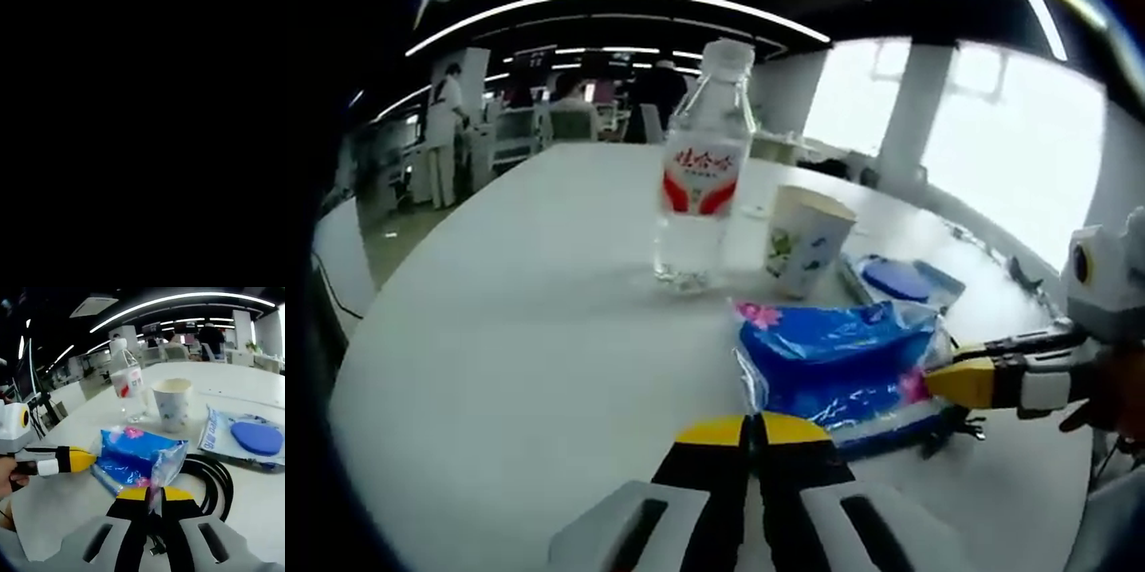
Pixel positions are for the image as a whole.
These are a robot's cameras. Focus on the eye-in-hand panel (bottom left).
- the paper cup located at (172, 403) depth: 174 mm
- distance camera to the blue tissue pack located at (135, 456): 154 mm
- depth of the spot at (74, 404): 1689 mm
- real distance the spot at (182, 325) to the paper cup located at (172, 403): 3303 mm
